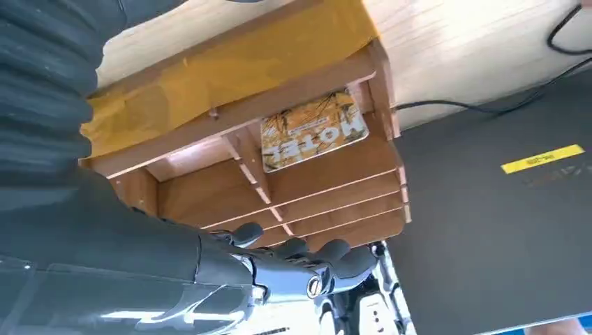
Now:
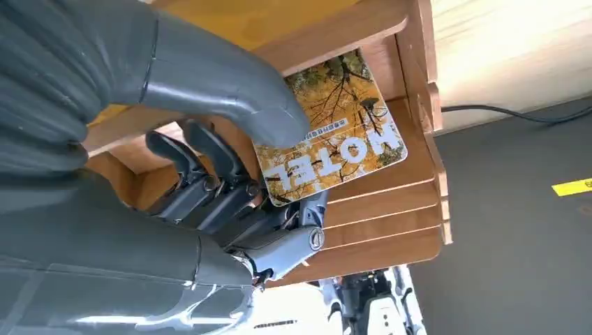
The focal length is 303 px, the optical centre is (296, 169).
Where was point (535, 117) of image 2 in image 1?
[486, 108]
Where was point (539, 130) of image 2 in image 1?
[490, 119]
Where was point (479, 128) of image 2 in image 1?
[441, 119]
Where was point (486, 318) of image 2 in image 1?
[451, 277]
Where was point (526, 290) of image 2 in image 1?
[483, 252]
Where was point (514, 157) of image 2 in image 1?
[470, 143]
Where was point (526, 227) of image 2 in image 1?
[482, 201]
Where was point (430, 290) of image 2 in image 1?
[405, 259]
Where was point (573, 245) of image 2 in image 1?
[518, 212]
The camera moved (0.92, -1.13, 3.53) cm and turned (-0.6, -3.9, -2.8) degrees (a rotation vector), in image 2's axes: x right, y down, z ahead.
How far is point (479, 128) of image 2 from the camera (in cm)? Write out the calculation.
Same point in image 1: (441, 119)
Lens distortion: small
Without the rotation = (441, 119) rotated by (0.6, 3.9, 2.8) degrees = (470, 122)
Disparity in x = 470 - 479 = -9 px, too small to triangulate
Estimated depth: about 33.5 cm
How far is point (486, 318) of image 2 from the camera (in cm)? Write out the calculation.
Same point in image 1: (451, 277)
Lens distortion: small
Without the rotation = (451, 277) rotated by (0.6, 3.9, 2.8) degrees = (472, 286)
Disparity in y = 286 - 318 = -32 px
Pixels from centre = 286 - 169 = 117 px
Depth = (focal length * move down - pixels from centre * move ahead) / disparity = (303 * (-1.13) - 117 * 3.53) / (-32) = (-342.39 - 413.01) / (-32) = -755.4 / (-32) = 23.6 cm
